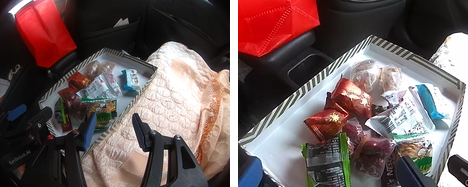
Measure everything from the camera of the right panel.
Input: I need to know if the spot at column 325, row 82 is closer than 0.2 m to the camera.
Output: Nope
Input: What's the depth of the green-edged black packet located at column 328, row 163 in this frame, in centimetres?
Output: 16.8 cm
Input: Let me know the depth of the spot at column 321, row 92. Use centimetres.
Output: 28.7 cm
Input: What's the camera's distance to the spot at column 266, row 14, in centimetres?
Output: 20.6 cm
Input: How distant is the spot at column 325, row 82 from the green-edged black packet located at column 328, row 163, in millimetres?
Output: 156 mm
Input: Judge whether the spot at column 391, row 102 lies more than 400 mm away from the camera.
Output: Nope
